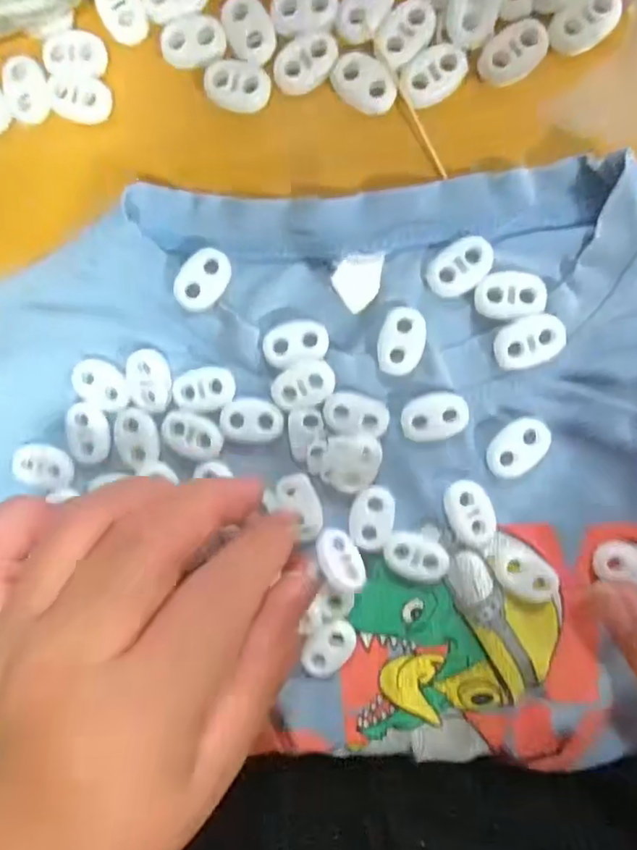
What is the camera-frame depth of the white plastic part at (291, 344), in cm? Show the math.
Edge pixels: (262, 351), (328, 334)
Actual size parallel to the image plane ≈ 2.3 cm
Apparent size = sqrt((328 - 262)^2 + (351 - 334)^2) = 68 px
Focal length ≈ 560 px
Distance from the camera = focal length * actual size / apparent size = 560 * 2.3 / 68 = 18.9 cm
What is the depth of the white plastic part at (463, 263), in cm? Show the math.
Edge pixels: (434, 292), (486, 240)
Actual size parallel to the image plane ≈ 2.4 cm
Apparent size = sqrt((486 - 434)^2 + (292 - 240)^2) = 74 px
Distance from the camera = focal length * actual size / apparent size = 560 * 2.4 / 74 = 18.2 cm
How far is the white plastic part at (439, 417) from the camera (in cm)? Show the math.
Edge pixels: (400, 417), (469, 417)
Actual size parallel to the image plane ≈ 2.3 cm
Apparent size = 469 - 400 = 69 px
Distance from the camera = focal length * actual size / apparent size = 560 * 2.3 / 69 = 18.7 cm
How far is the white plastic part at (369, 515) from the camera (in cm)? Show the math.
Edge pixels: (372, 486), (372, 552)
Actual size parallel to the image plane ≈ 2.3 cm
Apparent size = 552 - 486 = 66 px
Distance from the camera = focal length * actual size / apparent size = 560 * 2.3 / 66 = 19.5 cm
